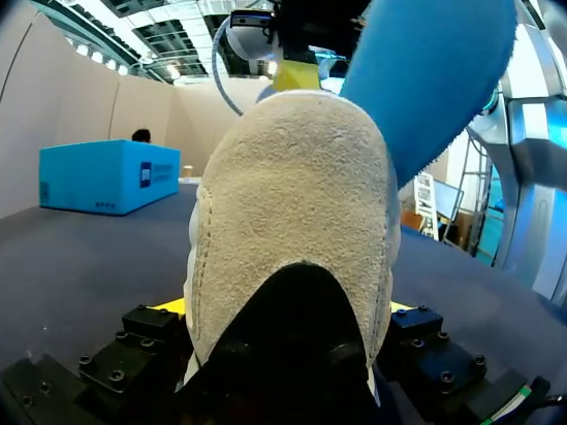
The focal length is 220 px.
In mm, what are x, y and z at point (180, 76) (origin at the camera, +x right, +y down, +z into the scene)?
(-2441, -3211, 4012)

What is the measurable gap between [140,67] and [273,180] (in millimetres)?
6032

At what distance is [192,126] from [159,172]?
2.194m

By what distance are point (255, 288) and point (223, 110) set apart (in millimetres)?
2597

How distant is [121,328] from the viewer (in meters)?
0.096

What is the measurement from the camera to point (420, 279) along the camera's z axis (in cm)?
21.5

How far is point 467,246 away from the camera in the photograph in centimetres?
204.6

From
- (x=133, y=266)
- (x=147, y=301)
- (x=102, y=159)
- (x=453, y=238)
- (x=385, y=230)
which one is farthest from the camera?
(x=453, y=238)

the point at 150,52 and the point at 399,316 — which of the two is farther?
the point at 150,52

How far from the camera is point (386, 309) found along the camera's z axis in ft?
0.204

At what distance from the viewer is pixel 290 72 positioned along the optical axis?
104mm

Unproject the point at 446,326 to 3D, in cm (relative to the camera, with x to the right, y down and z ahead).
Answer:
(13.5, 9.5, 12.5)

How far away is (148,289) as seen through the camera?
0.147 meters

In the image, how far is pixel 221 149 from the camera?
0.201ft

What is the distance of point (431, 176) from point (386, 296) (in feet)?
9.224

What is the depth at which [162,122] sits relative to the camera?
2273 millimetres

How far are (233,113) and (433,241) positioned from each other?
2.381 m

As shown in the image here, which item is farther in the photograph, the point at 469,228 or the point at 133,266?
the point at 469,228

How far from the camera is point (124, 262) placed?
0.583 ft

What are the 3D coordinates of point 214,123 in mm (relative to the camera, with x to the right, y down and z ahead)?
(-800, -1033, 2291)

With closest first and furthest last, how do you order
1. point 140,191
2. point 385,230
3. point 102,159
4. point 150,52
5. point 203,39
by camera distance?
point 385,230 < point 102,159 < point 140,191 < point 203,39 < point 150,52

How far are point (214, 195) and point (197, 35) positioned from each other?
4435mm
